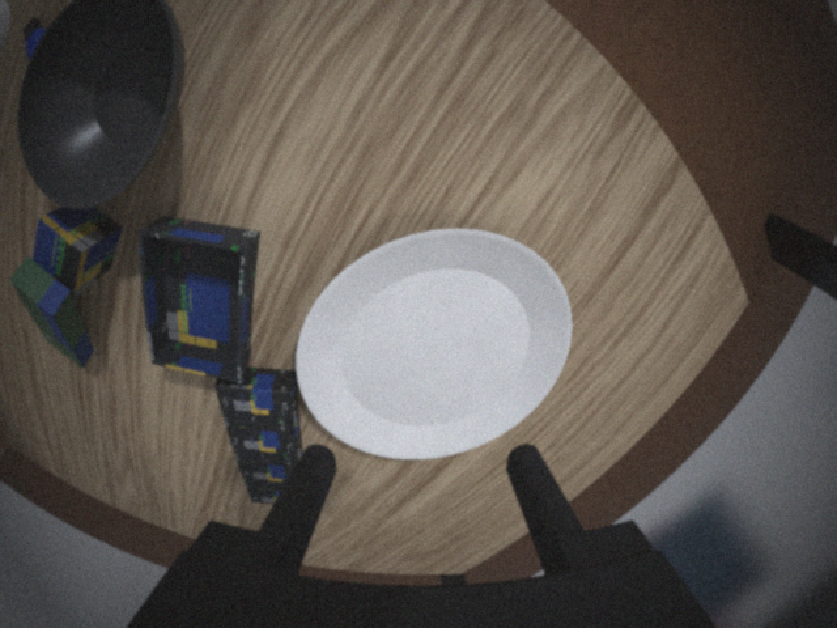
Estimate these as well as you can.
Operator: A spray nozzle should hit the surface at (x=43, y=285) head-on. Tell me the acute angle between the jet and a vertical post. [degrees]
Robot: ~62 deg.
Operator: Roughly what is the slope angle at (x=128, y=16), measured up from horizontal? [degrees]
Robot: ~52 deg.
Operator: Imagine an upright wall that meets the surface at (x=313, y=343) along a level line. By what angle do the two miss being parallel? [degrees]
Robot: ~64 deg.
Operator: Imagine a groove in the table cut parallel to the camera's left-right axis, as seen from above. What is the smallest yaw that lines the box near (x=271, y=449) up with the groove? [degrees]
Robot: ~80 deg.
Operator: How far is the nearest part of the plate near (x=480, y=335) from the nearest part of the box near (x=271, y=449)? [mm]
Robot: ~4 millimeters.
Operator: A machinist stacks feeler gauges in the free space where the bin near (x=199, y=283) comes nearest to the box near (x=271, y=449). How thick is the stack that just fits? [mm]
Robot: ~11 millimeters.
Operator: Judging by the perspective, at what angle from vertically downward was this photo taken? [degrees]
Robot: ~32 deg.
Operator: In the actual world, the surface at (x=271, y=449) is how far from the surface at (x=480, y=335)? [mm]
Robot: ~211 millimeters.
